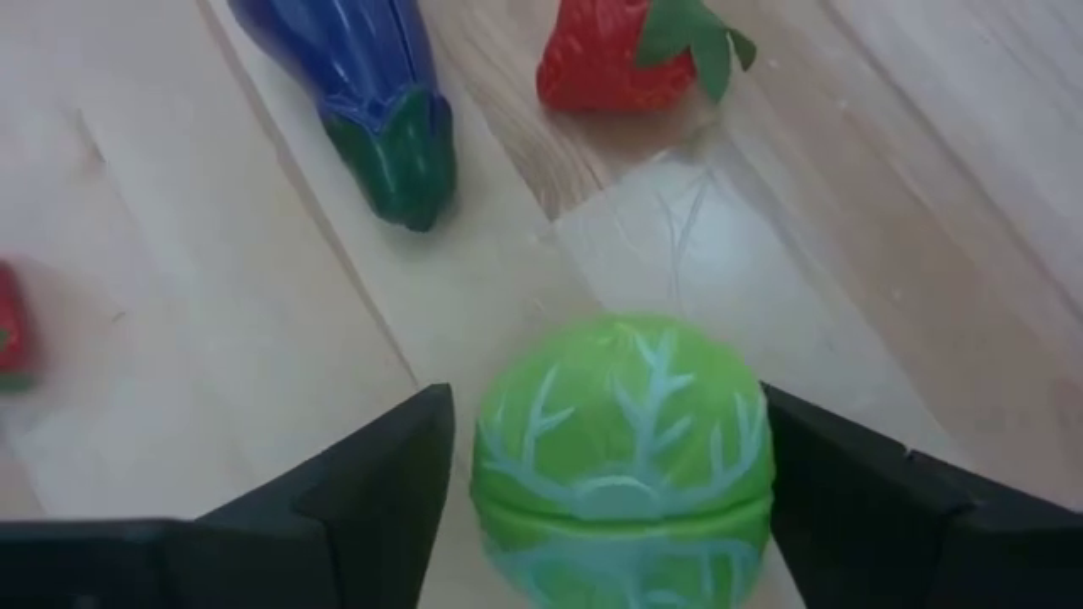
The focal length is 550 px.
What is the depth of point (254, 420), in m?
0.130
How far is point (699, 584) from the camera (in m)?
0.078
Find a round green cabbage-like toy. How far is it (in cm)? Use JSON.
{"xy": [625, 444], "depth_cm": 7.8}
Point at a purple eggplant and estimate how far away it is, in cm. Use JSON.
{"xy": [361, 88], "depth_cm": 10.5}
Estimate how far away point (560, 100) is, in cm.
11.9
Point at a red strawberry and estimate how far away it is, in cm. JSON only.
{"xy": [630, 58], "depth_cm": 10.3}
